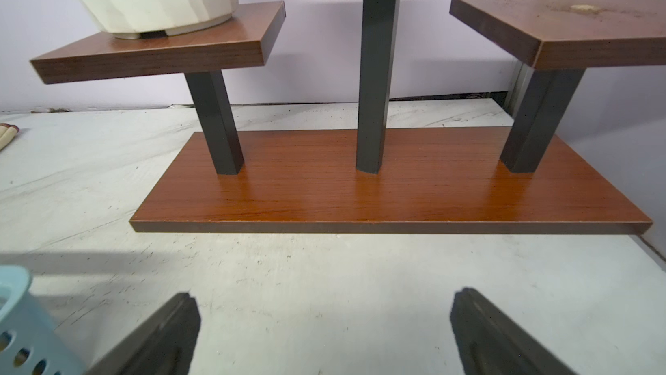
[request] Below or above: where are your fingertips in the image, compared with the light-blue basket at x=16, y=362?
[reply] above
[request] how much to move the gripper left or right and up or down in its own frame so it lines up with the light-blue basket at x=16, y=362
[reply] 15.4 cm to the left, 6.2 cm down
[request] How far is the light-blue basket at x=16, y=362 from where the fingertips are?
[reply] 16.7 cm
